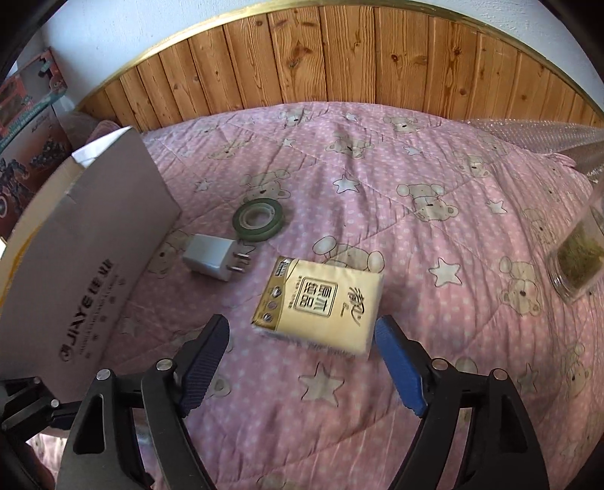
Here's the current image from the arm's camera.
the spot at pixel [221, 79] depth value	14.3 inches
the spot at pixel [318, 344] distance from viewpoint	5.1 inches
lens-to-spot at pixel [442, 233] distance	7.2 inches
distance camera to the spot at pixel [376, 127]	11.9 inches
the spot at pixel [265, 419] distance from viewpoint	4.8 inches
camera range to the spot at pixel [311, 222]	8.2 inches
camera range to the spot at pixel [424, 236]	7.3 inches
